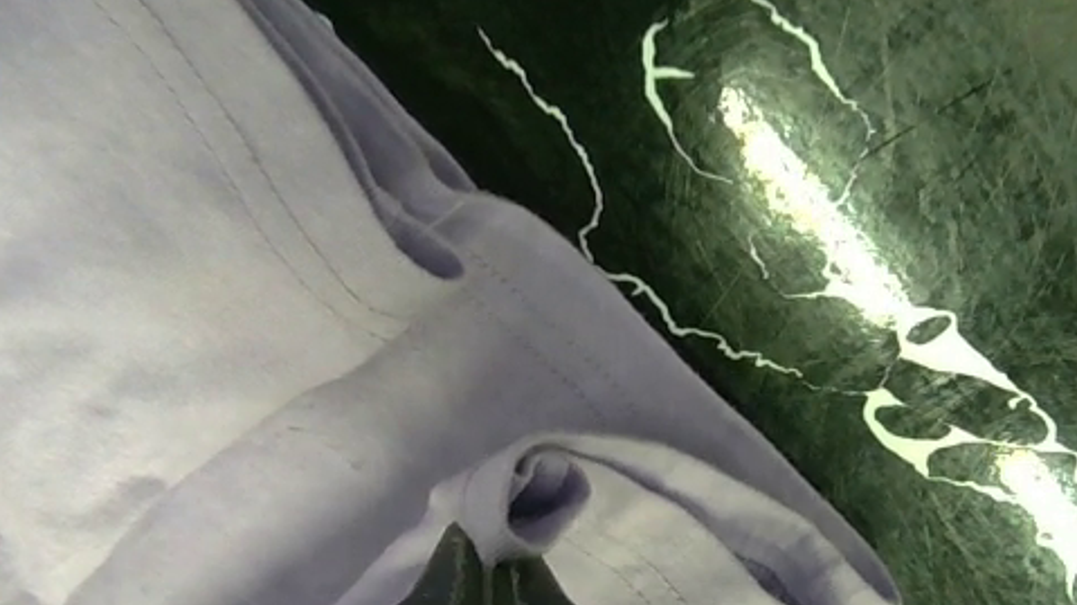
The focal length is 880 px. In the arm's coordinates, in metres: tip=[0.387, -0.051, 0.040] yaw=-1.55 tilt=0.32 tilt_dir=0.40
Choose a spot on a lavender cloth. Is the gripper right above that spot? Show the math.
Lavender cloth: pixel (160, 342)
Going straight down, the gripper lands at: (506, 444)
Gap right in the image ≈ -0.068 m
Gap up in the image ≈ 0.019 m
Image right, in the arm's axes = (cos(yaw), sin(yaw)) = (cos(-1.55), sin(-1.55)) = (0.021, -1.000)
Image up, in the arm's axes = (-sin(yaw), cos(yaw)) = (1.000, 0.021)
Move = gap right · image right + gap up · image up = -0.068 · (0.021, -1.000) + 0.019 · (1.000, 0.021) = (0.018, 0.068) m
Goal = tip + move = (0.387, -0.051) + (0.018, 0.068) = (0.405, 0.017) m
Length of the move = √(0.018² + 0.068²) = 0.070 m
Lined up (within 0.02 m)? 0.070 ≥ 0.02, so no
